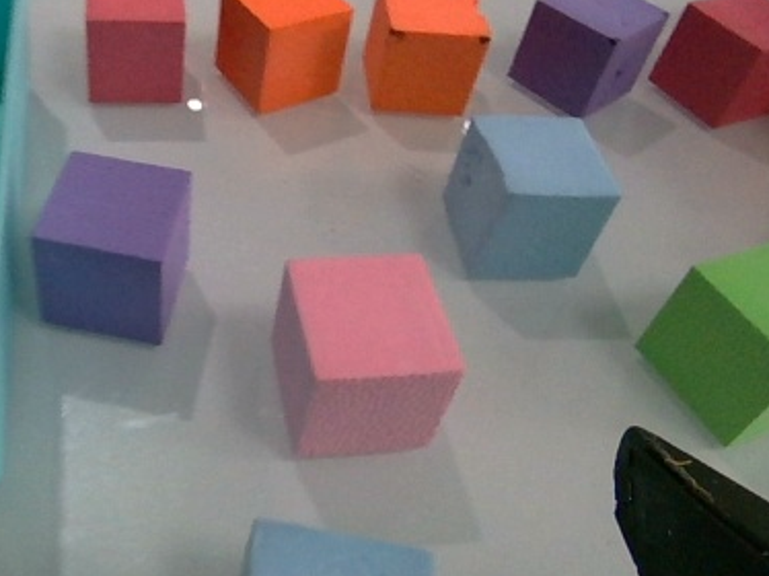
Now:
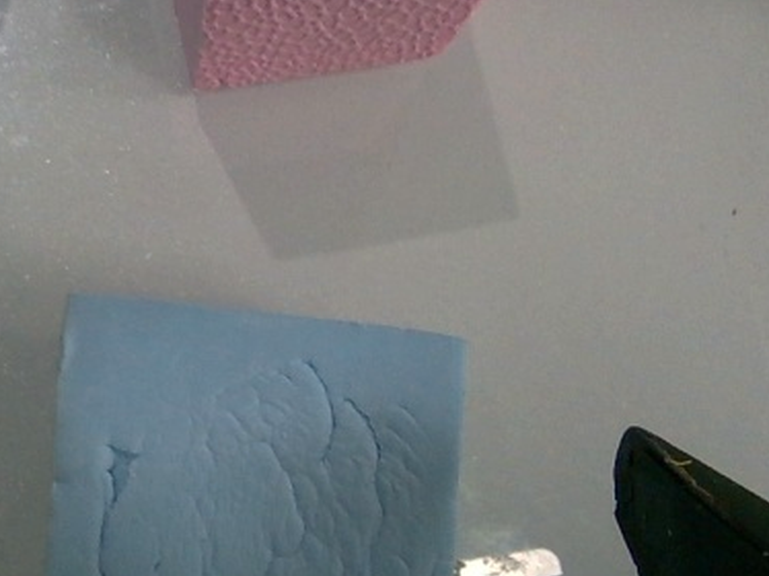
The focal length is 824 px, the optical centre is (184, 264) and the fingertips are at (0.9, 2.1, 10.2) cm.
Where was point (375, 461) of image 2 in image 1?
out of view
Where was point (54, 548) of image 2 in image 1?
out of view
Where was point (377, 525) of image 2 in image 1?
out of view
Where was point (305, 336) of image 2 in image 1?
[360, 545]
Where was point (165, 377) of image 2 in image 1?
[298, 557]
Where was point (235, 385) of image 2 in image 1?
[329, 564]
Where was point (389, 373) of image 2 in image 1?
[399, 566]
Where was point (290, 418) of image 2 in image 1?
out of view
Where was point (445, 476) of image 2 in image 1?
out of view
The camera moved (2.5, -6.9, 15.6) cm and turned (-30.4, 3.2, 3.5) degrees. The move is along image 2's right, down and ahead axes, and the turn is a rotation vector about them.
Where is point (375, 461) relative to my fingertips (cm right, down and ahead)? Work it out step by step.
In image 1: out of view, so can't triangulate
Estimated depth: about 11.5 cm
Right of the camera = (x - centre x) * depth / focal length = (375 - 184) * 11.5 / 824 = 2.7 cm
Down from the camera = (y - centre y) * depth / focal length = (461 - 264) * 11.5 / 824 = 2.7 cm
Offset = (right, down, depth) - fingertips = (2.7, 2.7, 11.5) - (0.9, 2.1, 10.2) = (1.8, 0.6, 1.3) cm
Between the fingers? maybe
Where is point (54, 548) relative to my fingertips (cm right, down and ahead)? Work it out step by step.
In image 1: out of view, so can't triangulate
Estimated depth: about 11.1 cm
Right of the camera = (x - centre x) * depth / focal length = (54 - 184) * 11.1 / 824 = -1.8 cm
Down from the camera = (y - centre y) * depth / focal length = (548 - 264) * 11.1 / 824 = 3.8 cm
Offset = (right, down, depth) - fingertips = (-1.8, 3.8, 11.1) - (0.9, 2.1, 10.2) = (-2.7, 1.7, 0.9) cm
Between the fingers? no
